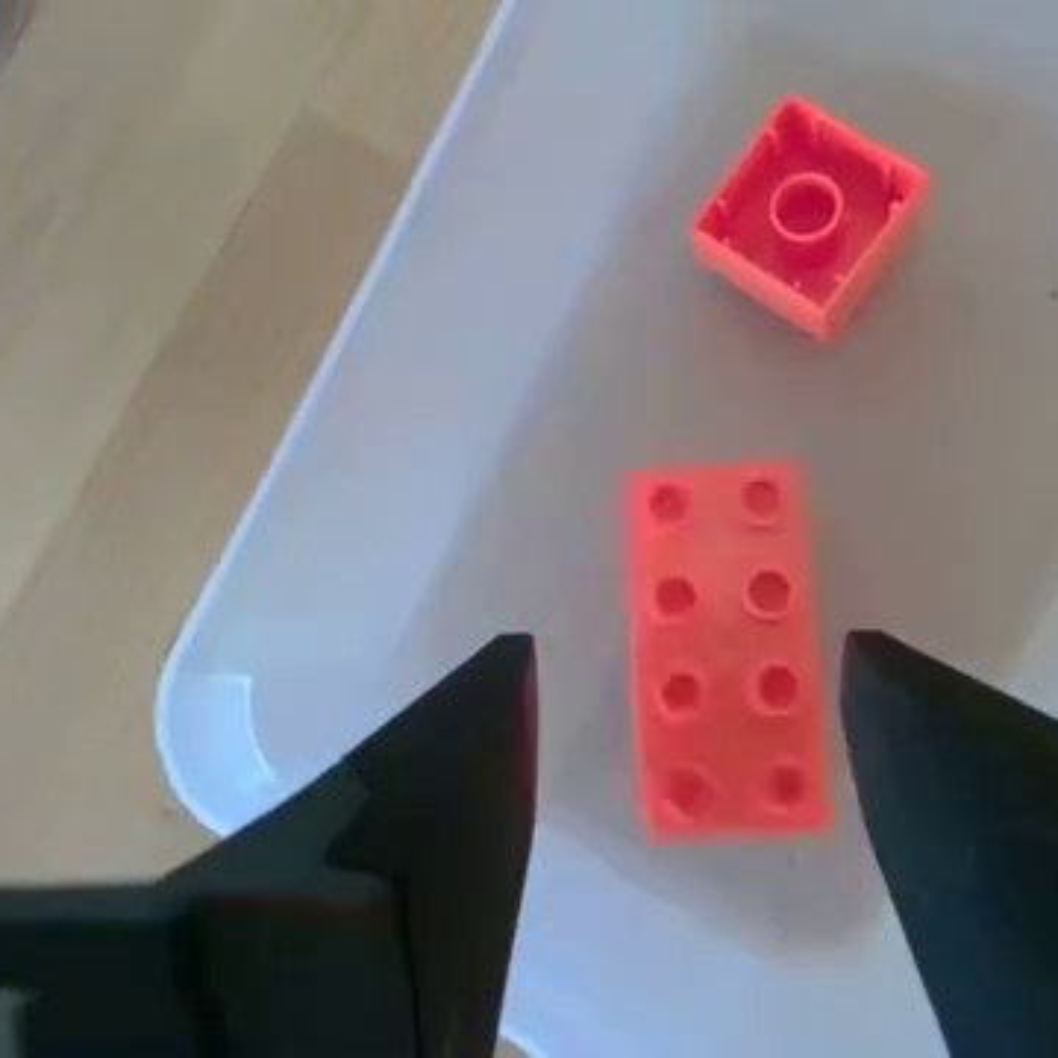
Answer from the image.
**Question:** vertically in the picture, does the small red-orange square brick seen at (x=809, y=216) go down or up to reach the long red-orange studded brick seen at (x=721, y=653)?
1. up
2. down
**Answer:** 2.

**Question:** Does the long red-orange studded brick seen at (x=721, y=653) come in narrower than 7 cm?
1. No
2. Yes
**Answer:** 2.

